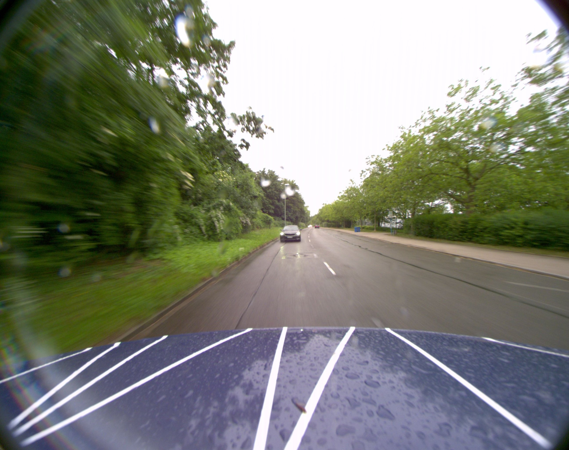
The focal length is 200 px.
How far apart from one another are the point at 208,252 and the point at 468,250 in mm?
15790

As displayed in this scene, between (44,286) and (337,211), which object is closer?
(44,286)

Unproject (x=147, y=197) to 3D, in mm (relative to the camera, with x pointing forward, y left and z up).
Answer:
(5065, 3508, 748)

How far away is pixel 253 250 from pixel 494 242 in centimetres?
1540

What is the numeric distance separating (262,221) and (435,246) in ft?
88.4

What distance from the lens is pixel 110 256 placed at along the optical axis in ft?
18.1

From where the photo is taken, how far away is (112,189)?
5.03 metres

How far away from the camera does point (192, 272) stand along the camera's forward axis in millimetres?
5803

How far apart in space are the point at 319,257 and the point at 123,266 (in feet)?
25.7

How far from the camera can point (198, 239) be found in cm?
1123

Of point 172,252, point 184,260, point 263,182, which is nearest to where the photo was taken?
point 184,260

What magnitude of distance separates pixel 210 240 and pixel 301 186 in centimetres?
5346

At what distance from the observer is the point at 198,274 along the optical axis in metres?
5.72

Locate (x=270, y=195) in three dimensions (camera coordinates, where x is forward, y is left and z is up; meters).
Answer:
(51.36, 3.78, 8.05)

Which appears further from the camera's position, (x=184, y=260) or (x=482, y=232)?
(x=482, y=232)

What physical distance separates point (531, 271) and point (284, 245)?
12218 mm

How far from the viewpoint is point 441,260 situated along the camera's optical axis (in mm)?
9825

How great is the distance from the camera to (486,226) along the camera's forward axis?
1355 cm

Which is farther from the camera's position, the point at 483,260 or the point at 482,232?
the point at 482,232

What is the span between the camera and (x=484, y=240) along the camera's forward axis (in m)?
14.0

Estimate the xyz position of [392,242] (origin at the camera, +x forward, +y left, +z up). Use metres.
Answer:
(19.83, -10.64, -1.46)

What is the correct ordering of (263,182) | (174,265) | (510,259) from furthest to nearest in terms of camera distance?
(263,182)
(510,259)
(174,265)

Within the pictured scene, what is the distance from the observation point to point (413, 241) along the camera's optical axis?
19668 millimetres
